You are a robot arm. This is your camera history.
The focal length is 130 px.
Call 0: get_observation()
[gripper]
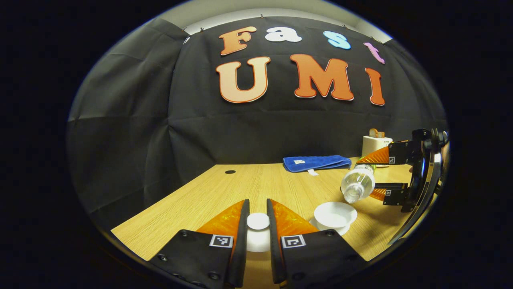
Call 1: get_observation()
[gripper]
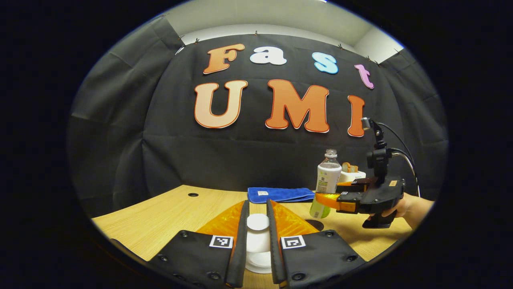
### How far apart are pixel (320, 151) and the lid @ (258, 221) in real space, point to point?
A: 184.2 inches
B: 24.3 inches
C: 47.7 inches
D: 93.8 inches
B: 24.3 inches

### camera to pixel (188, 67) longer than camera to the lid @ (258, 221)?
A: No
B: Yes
B: Yes

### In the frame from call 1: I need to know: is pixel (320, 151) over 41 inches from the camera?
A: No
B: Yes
A: No

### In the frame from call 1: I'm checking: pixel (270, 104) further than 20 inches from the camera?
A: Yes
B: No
A: Yes

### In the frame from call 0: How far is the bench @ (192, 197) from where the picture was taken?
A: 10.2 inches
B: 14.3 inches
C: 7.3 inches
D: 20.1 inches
B: 14.3 inches

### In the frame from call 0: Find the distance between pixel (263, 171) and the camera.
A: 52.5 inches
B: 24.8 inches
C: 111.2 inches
B: 24.8 inches

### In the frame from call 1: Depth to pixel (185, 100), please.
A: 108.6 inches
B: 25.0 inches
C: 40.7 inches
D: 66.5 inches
B: 25.0 inches

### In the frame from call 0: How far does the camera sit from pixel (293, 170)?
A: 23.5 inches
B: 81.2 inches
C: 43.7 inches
A: 23.5 inches

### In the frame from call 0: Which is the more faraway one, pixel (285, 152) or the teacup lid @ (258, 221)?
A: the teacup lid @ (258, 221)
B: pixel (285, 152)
B: pixel (285, 152)

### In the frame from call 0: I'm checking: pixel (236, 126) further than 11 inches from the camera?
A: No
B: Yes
B: Yes

